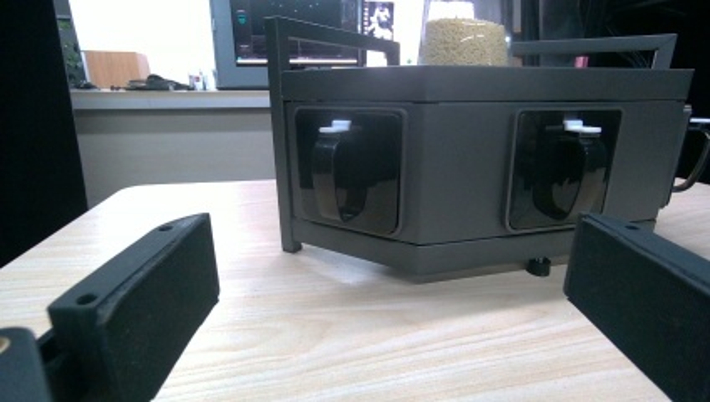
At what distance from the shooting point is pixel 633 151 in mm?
271

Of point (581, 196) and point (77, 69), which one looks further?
point (77, 69)

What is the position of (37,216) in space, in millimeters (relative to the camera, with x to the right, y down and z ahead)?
(-945, 46, 1078)

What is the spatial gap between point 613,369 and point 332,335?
0.478 ft

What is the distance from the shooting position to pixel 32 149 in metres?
1.065

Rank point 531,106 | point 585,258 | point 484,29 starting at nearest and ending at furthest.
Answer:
point 585,258 < point 531,106 < point 484,29

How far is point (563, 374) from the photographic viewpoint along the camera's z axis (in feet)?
0.585

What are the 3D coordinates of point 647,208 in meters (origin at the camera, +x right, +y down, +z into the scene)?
(0.240, 0.006, 0.294)

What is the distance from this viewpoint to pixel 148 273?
6.7cm

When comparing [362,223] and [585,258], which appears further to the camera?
[362,223]

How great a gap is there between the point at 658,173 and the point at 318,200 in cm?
26.8

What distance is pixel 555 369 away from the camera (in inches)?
7.15

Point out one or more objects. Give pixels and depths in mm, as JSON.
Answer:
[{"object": "box", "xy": [394, 252], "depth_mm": 259}]

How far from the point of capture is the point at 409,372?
0.588 feet

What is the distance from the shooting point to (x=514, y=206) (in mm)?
255

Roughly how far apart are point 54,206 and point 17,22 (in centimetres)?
53.0

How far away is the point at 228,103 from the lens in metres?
1.486

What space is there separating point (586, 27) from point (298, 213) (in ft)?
4.934
